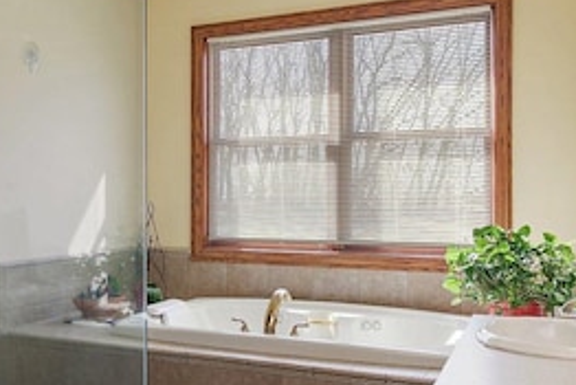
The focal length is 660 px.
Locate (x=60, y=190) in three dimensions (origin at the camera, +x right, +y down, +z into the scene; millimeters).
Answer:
(-942, -9, 2617)

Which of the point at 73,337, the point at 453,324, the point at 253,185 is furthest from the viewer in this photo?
the point at 253,185

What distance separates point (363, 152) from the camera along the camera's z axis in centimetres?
405

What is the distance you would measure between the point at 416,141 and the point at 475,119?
0.33 meters

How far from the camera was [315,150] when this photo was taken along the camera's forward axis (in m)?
4.14

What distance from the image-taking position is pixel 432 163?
155 inches

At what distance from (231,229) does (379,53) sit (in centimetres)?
142

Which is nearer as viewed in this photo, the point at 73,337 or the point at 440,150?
the point at 73,337

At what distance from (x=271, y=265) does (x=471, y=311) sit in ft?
3.81

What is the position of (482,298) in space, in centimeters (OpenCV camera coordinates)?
(81, 45, 297)

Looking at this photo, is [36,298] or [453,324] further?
[453,324]

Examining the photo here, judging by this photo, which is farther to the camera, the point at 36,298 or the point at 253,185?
the point at 253,185

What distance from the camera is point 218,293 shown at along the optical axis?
421cm

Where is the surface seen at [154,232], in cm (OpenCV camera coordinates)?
(-92, 27, 442)

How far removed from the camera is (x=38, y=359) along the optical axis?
2.46 meters

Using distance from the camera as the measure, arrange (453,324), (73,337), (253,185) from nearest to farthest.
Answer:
(73,337) < (453,324) < (253,185)

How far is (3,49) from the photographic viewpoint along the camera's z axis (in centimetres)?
271

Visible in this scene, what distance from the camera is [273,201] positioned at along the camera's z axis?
4.24m

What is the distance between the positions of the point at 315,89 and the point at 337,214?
78 centimetres

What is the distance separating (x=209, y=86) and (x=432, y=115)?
1418 millimetres

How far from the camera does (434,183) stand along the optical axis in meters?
3.94

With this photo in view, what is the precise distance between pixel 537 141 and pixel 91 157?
93.7 inches

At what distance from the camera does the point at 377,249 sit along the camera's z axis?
4.02m
